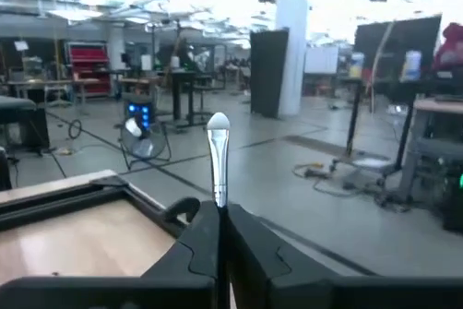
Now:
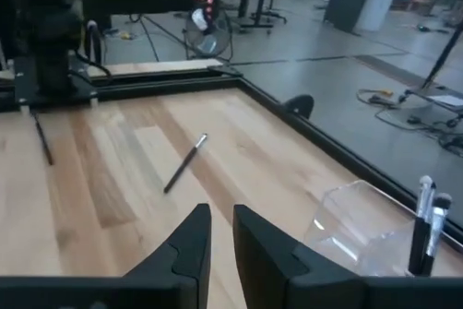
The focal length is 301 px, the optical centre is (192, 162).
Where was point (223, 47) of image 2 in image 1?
[160, 148]
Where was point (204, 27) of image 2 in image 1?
[138, 133]
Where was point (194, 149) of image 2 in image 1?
hidden
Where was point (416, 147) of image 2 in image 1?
[358, 211]
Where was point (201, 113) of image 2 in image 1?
[63, 242]
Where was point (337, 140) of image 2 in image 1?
hidden
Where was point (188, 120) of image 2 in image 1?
[42, 254]
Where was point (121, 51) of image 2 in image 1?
[59, 167]
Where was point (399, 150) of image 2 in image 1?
[344, 217]
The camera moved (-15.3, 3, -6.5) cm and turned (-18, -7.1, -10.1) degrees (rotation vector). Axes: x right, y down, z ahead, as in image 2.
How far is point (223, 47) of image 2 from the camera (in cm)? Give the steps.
Match in image 1: (160, 148)
Lens distortion: small
Without the rotation = (160, 148) rotated by (18, 7.1, 10.1) degrees = (209, 47)
Parallax in x = 209 - 223 = -14 px
Pixels from centre = 209 - 192 = 17 px
Depth = (focal length × move right - pixels from centre × move ahead) / parallax = (301 × (-15.3) - 17 × (-6.5)) / (-14) = (-4605.3 - (-110.5)) / (-14) = -4494.8 / (-14) = 321.1 cm
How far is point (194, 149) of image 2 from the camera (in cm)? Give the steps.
Match in image 1: hidden, so can't triangulate
Depth ≈ 43.7 cm
